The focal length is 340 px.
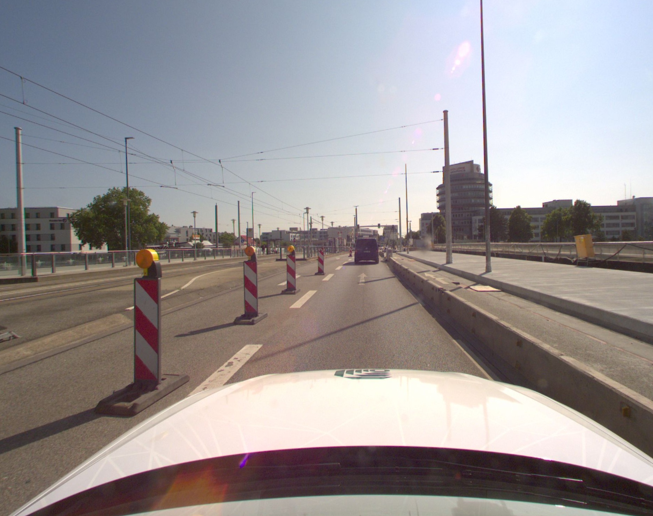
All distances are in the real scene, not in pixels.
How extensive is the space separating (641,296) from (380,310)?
591 cm

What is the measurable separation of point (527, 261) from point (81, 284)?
69.3ft

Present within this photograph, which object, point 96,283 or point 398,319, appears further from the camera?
point 96,283

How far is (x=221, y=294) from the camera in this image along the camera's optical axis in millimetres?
10624

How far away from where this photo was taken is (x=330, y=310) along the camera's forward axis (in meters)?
7.87

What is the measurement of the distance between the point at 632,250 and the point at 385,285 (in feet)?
33.3

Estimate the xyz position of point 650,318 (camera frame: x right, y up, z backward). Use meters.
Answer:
(5.44, -1.00, -5.23)

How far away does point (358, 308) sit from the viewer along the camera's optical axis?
26.0 feet

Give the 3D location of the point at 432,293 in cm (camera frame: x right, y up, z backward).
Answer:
(259, -82, -801)

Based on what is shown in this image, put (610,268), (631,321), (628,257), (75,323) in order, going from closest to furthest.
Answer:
(631,321)
(75,323)
(628,257)
(610,268)

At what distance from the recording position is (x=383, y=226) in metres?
74.9

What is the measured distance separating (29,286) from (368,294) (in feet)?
41.3

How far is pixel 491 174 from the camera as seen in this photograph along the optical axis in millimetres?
13520

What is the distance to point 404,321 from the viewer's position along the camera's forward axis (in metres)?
6.56

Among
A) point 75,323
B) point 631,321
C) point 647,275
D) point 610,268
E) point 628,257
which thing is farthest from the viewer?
point 610,268

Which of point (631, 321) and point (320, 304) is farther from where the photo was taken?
point (320, 304)

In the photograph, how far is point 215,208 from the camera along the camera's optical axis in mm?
71153

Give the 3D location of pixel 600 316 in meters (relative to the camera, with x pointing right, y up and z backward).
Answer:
(5.35, -1.12, -6.17)

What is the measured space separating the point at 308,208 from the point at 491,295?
74.4 ft

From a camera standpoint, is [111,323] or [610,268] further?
[610,268]

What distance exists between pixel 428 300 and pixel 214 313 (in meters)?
5.13

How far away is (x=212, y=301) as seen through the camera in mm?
9315

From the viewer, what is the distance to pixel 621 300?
6.69 meters
